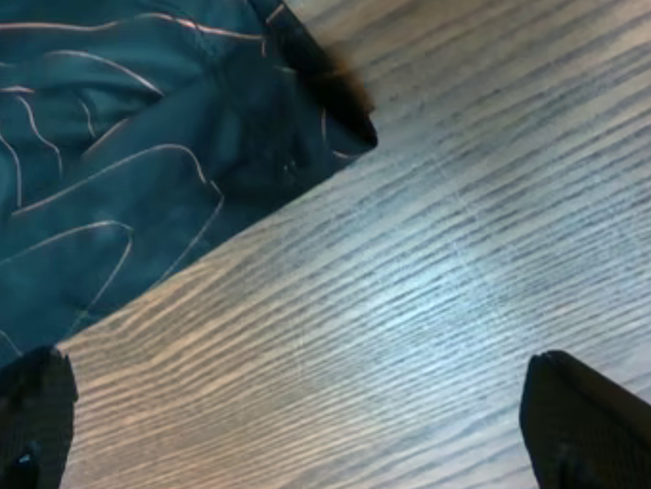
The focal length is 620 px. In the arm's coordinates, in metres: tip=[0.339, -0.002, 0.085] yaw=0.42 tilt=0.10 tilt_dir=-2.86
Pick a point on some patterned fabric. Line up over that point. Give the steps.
Patterned fabric: at (20, 96)
Going straight down, the gripper lands at: (328, 171)
Gap right in the picture ≈ -0.090 m
Gap up in the picture ≈ 0.013 m
Picture right, in the arm's axes = (cos(yaw), sin(yaw)) = (cos(0.42), sin(0.42)) = (0.913, 0.408)
Picture up, in the arm's axes = (-sin(yaw), cos(yaw)) = (-0.408, 0.913)
Move = gap right · picture right + gap up · picture up = -0.090 · (0.913, 0.408) + 0.013 · (-0.408, 0.913) = (-0.087, -0.025) m
Goal = tip + move = (0.339, -0.002) + (-0.087, -0.025) = (0.252, -0.027) m
Length of the move = √((-0.087)² + (-0.025)²) = 0.091 m
Lined up already (within 0.02 m)? 0.091 ≥ 0.02, so no
